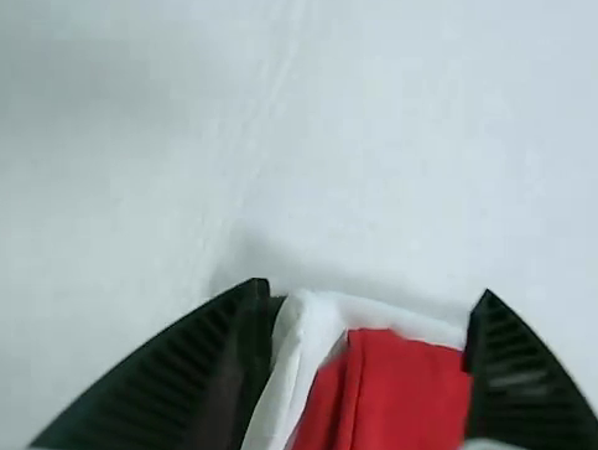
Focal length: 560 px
What depth would a depth sensor at the camera report for the red shirt @ (386, 429) (cm)? Leave out the unit.
=> 18.1
Range to the surface at (405, 262) (cm)? Leave out the unit.
=> 24.0
What is the depth value of the surface at (244, 63) (cm)? Leave out the unit.
=> 21.7
Estimate the camera's range to the surface at (557, 432). Use cm. Leave out the unit.
=> 8.4
Can you tell me which is farther away, the surface at (316, 113) or the surface at (400, 373)?
=> surface at (316, 113)
